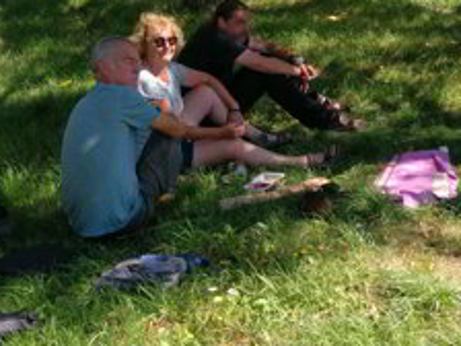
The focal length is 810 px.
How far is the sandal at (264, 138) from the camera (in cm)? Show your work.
Endpoints: (244, 134), (291, 142)
Actual size ≈ 35.4 cm
Size in pixels = √((291 - 244)² + (142 - 134)²) = 48 px
Distance from the camera = focal length · actual size / size in pixels = 810 · 35.4 / 48 = 597.4 cm
